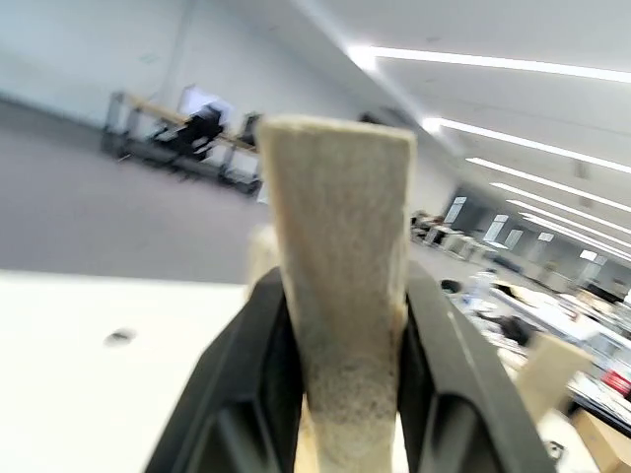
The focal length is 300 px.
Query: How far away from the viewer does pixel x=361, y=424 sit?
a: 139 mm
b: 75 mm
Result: b
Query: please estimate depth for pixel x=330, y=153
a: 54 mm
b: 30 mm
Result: a
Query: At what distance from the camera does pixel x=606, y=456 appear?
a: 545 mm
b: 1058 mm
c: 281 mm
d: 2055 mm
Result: a
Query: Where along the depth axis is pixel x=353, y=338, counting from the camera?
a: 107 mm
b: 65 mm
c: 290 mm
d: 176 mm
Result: b
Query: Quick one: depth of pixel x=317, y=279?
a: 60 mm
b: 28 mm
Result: a
